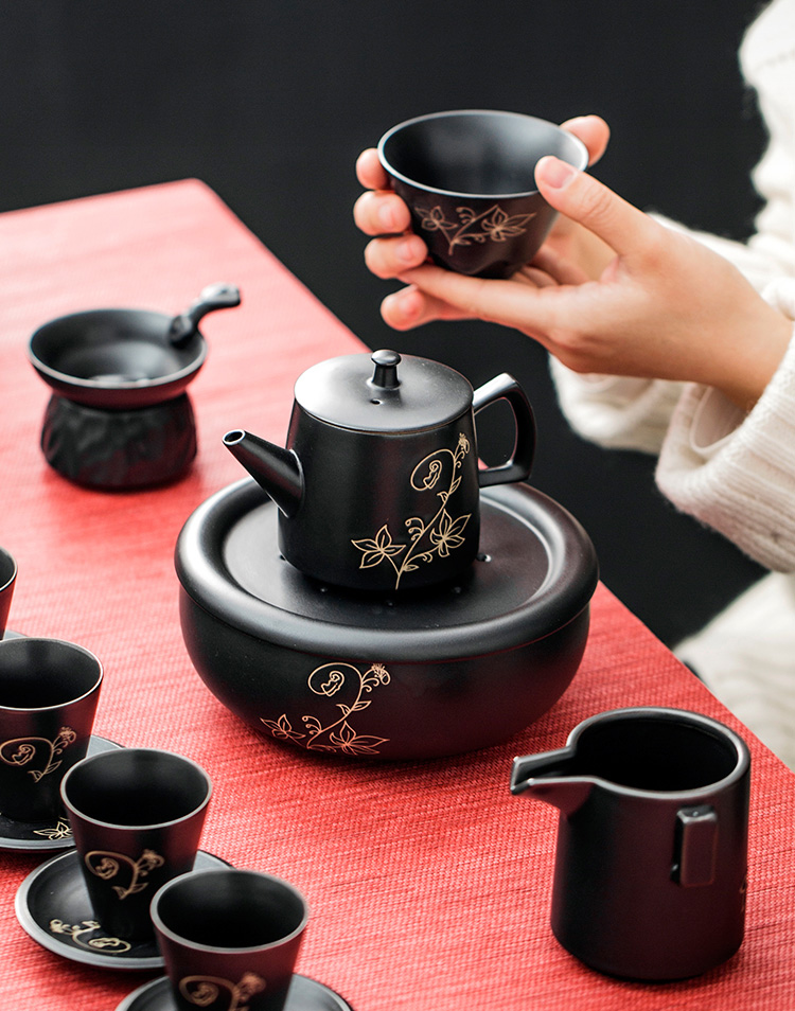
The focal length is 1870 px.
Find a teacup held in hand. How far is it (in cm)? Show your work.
Pixel: (476, 185)
Edges: (381, 139), (552, 222)
Apparent span = √((552 − 381)² + (222 − 139)²) = 190 px
True span ≈ 10.4 cm
Distance = focal length × true span ÷ apparent span = 1870 × 10.4 ÷ 190 = 102.4 cm
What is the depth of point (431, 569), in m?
0.83
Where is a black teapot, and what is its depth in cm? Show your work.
Pixel: (383, 469)
Edges: (279, 516), (529, 406)
Apparent span = √((529 − 279)² + (516 − 406)²) = 273 px
True span ≈ 12.0 cm
Distance = focal length × true span ÷ apparent span = 1870 × 12.0 ÷ 273 = 82.2 cm
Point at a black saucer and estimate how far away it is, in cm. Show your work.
Pixel: (75, 916)
Edges: (16, 901), (156, 943)
Apparent span = √((156 − 16)² + (943 − 901)²) = 146 px
True span ≈ 5.8 cm
Distance = focal length × true span ÷ apparent span = 1870 × 5.8 ÷ 146 = 74.3 cm
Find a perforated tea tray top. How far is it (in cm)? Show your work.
Pixel: (408, 624)
Edges: (179, 577), (593, 586)
Apparent span = √((593 − 179)² + (586 − 577)²) = 414 px
True span ≈ 18.5 cm
Distance = focal length × true span ÷ apparent span = 1870 × 18.5 ÷ 414 = 83.6 cm
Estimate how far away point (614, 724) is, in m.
0.75
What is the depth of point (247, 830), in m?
0.80
